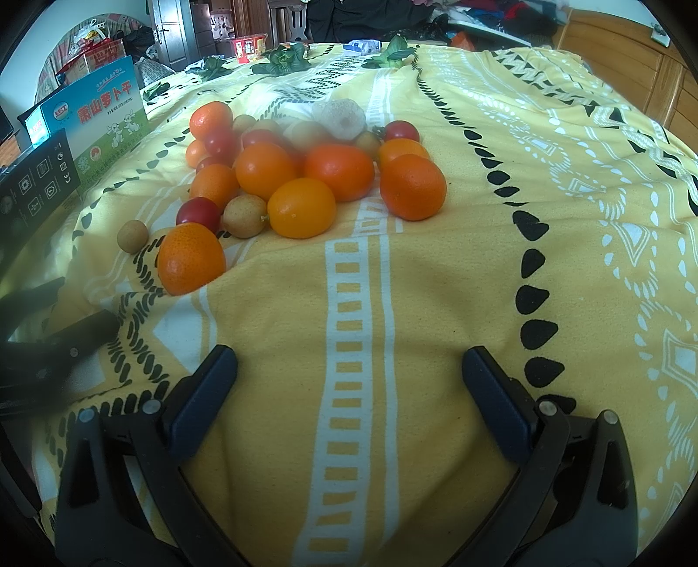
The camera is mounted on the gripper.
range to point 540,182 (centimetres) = 14.5
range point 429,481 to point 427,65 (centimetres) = 76.5
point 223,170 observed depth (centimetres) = 15.6
